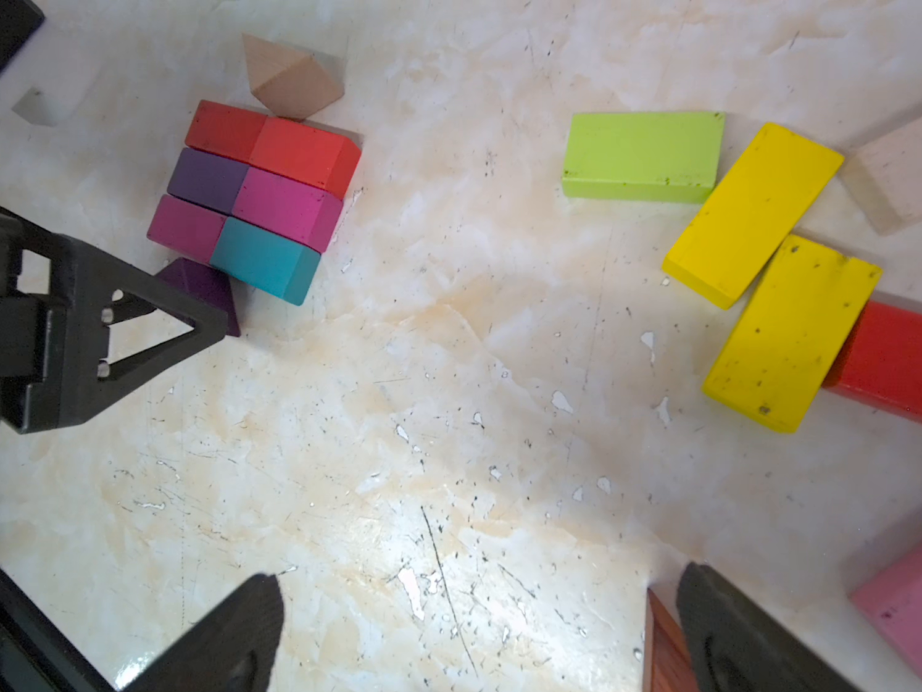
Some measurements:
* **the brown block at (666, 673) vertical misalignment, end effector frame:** down 5.5 cm
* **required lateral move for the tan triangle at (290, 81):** left
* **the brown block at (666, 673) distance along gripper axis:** 1.4 cm
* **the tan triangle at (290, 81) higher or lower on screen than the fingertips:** higher
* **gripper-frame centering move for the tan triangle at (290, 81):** left 10.5 cm, up 11.2 cm
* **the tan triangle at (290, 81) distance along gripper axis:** 20.5 cm
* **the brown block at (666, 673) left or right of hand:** right
